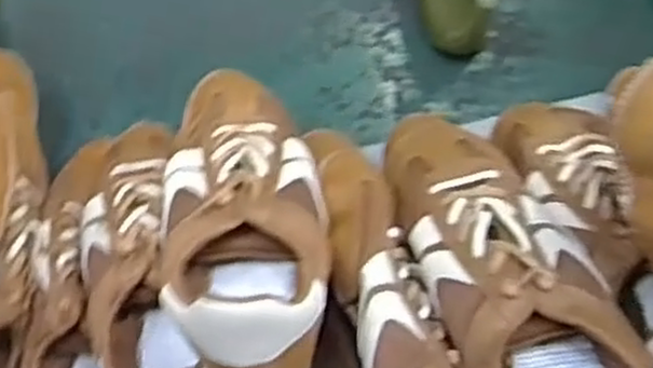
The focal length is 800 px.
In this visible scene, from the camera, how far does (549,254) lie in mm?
489

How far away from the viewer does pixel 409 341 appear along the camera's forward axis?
463mm

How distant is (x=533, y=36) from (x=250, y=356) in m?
0.48

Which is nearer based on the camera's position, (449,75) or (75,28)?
(75,28)

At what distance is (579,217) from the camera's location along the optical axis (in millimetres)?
540

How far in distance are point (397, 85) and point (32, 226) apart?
14.01 inches

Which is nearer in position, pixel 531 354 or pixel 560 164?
pixel 531 354

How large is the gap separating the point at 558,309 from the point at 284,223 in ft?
0.50

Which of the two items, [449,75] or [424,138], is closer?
[424,138]

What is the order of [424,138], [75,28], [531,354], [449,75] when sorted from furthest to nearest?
[449,75]
[75,28]
[424,138]
[531,354]

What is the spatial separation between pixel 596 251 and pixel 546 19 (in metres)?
0.33

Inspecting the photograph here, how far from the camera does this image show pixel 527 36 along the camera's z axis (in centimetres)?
79.0

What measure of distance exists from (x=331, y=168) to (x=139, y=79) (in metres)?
0.24

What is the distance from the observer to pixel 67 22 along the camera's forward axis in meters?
0.69

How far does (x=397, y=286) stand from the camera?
1.591 feet

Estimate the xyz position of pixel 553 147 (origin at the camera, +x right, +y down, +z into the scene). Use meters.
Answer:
(0.147, -0.023, 0.583)

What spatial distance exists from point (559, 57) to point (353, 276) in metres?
0.38

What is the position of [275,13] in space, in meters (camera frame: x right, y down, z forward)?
(-0.046, -0.146, 0.711)

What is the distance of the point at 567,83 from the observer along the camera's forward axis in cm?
75.4

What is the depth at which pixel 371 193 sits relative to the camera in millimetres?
513

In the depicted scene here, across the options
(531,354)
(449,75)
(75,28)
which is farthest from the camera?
(449,75)

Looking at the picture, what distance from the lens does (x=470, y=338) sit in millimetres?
460

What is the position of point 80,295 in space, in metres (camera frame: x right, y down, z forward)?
(-0.167, 0.075, 0.525)
